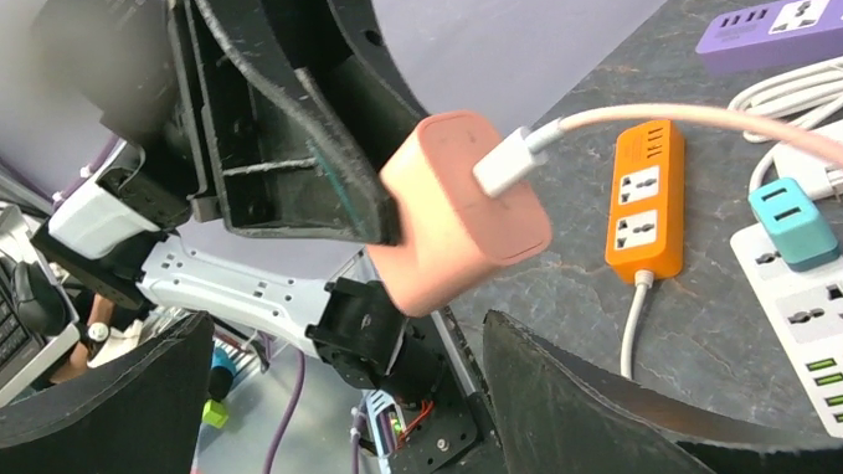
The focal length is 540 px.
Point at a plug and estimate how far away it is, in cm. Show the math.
Location: (787, 215)
Opposite edges: (769, 182), (819, 265)
Apparent size = √((819 - 769)² + (265 - 182)²) = 97 px
Actual size ≈ 5.7 cm
Depth = focal length × actual size / apparent size = 540 × 5.7 / 97 = 31.7 cm
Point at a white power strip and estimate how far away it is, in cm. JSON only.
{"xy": [817, 302], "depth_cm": 31.8}
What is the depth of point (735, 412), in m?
0.343
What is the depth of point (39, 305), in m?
0.665
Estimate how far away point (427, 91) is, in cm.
71.8
